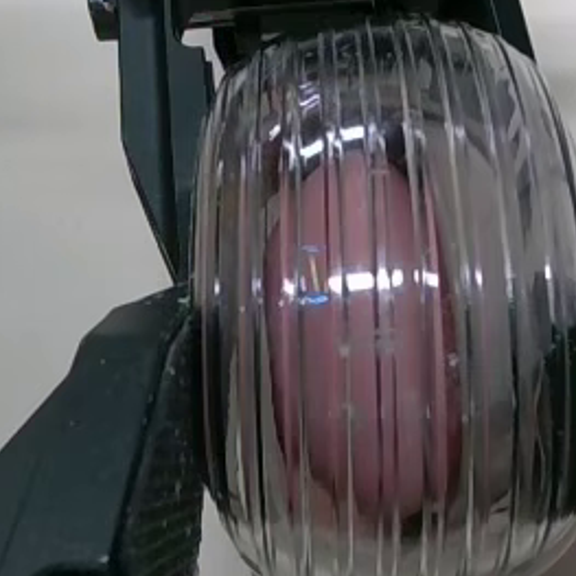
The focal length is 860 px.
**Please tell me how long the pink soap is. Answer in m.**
Approximately 0.035m

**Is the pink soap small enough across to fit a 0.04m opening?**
Yes

